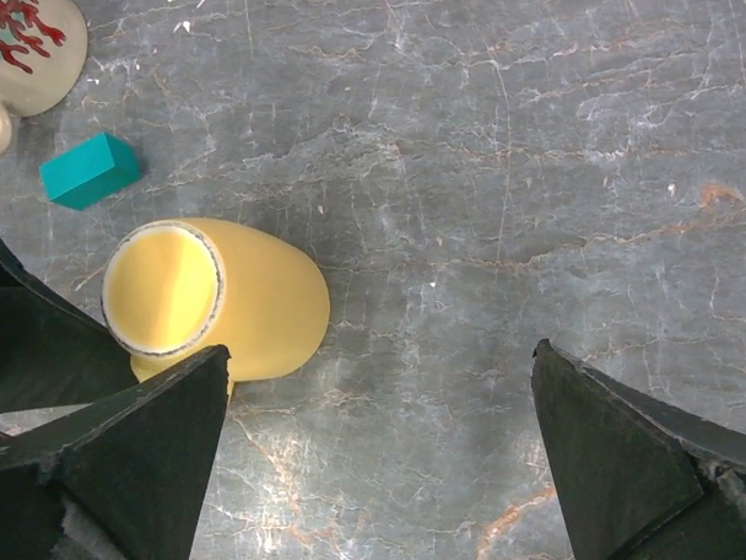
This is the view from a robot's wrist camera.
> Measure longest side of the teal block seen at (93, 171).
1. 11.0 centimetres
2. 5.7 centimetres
2
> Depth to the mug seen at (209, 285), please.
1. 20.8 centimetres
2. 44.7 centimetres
1
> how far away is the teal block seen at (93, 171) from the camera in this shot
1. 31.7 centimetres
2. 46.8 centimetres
1
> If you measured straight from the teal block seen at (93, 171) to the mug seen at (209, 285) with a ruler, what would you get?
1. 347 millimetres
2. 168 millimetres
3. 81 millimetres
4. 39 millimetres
2
